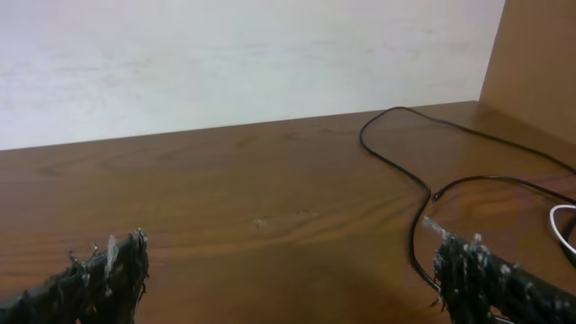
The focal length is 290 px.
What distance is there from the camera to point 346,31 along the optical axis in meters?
0.562

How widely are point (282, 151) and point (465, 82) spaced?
0.465 meters

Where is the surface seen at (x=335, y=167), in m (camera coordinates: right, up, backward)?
(0.079, -0.011, -0.460)

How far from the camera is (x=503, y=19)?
1.919 feet

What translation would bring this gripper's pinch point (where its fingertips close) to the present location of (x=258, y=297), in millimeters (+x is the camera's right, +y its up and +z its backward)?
(-25, -93, -178)

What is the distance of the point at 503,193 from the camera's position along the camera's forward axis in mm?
385

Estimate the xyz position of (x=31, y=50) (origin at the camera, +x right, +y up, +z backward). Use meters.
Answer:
(-0.436, 0.189, -0.498)

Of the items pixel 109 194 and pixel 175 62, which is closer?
pixel 109 194

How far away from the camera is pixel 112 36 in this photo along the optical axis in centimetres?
50.5

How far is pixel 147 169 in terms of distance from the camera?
0.482m

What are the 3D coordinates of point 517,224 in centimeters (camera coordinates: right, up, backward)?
(26.9, -7.4, -33.5)

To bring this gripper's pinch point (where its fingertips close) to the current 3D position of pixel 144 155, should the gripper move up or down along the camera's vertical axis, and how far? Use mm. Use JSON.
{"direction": "up", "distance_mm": 45}

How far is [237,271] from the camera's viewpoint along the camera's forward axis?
29.9 cm

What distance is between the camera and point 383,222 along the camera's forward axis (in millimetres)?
349

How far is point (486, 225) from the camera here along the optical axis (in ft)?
1.104

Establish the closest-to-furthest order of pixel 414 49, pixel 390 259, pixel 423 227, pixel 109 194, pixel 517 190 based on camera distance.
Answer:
pixel 390 259 → pixel 423 227 → pixel 517 190 → pixel 109 194 → pixel 414 49

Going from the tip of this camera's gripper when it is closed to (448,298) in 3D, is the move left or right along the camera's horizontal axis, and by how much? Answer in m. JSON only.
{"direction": "right", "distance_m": 0.048}

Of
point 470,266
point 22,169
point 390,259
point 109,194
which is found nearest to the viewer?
point 470,266

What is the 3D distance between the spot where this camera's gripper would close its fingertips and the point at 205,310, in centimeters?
21.0

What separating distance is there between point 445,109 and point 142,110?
63.9 centimetres

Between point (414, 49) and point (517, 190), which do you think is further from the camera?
point (414, 49)

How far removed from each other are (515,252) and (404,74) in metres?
0.425

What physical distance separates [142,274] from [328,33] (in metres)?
0.556

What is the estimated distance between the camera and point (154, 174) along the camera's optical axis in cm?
47.0

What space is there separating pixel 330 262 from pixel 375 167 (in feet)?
0.659

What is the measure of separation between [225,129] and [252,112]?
0.216 ft
